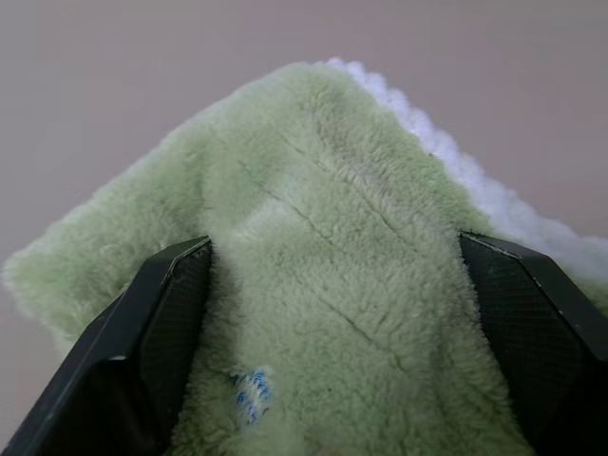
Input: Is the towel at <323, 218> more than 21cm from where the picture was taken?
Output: no
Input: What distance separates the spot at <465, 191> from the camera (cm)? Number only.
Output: 9.7
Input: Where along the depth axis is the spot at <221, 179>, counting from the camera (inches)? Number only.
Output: 4.0
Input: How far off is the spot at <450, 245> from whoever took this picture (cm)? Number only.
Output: 8.7
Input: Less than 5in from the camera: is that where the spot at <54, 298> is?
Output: yes
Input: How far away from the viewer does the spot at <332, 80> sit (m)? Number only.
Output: 0.110
